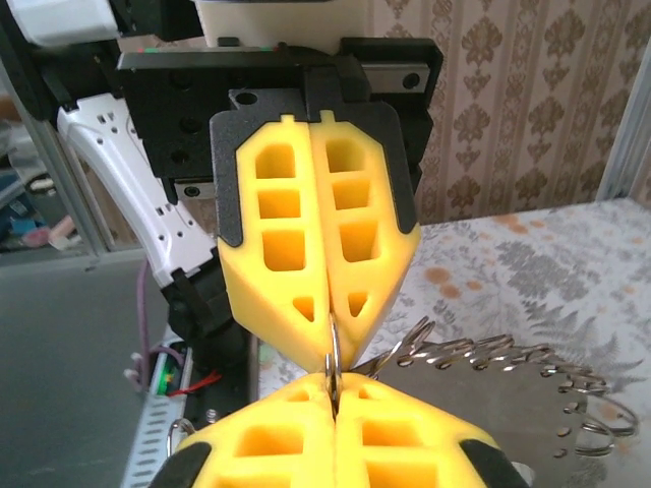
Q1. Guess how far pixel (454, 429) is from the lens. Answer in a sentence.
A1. The camera sees pixel (454, 429) at a depth of 66 millimetres.

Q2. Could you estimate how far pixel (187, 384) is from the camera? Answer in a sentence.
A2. The range from the camera to pixel (187, 384) is 471 millimetres.

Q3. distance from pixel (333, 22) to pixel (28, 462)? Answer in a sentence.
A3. As the crow flies, pixel (333, 22) to pixel (28, 462) is 514 millimetres.

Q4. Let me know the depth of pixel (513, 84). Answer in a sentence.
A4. The estimated depth of pixel (513, 84) from the camera is 687 millimetres.

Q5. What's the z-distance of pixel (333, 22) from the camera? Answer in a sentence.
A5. The estimated depth of pixel (333, 22) from the camera is 125 millimetres.

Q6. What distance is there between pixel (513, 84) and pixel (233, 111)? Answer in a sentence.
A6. Measured in 3D, the distance from pixel (513, 84) to pixel (233, 111) is 720 millimetres.

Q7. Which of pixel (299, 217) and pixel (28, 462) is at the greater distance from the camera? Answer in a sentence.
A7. Checking pixel (299, 217) against pixel (28, 462), the farther from the camera turns out to be pixel (28, 462).

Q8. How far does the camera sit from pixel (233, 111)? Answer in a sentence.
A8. In camera coordinates, pixel (233, 111) has a depth of 105 millimetres.

